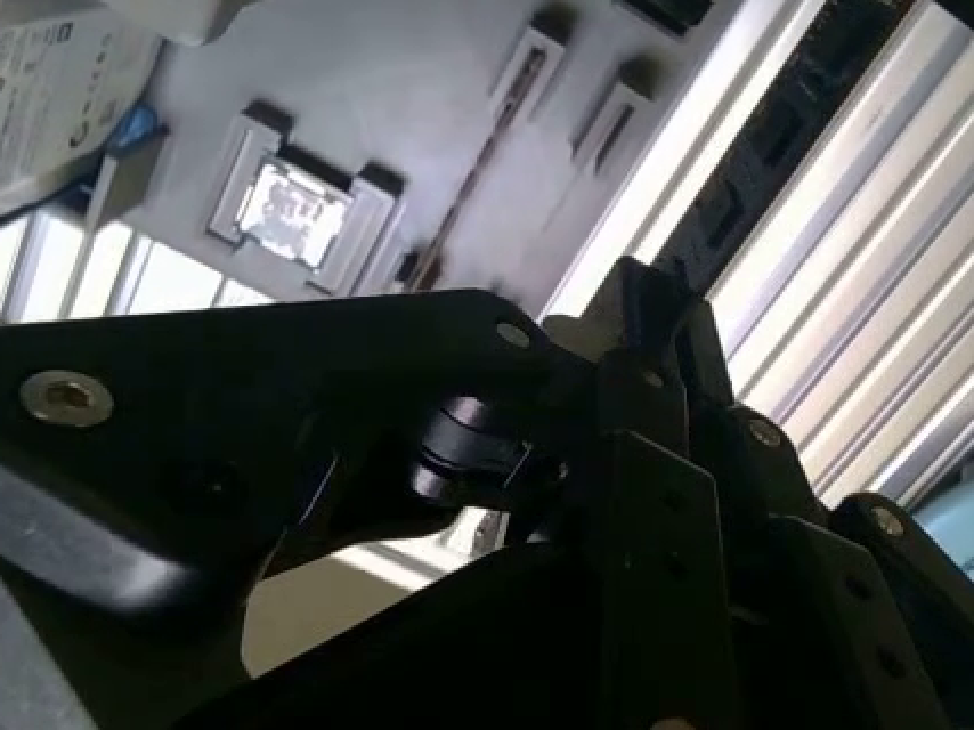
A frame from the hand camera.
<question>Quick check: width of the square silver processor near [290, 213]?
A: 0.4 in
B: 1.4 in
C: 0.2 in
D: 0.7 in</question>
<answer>B</answer>
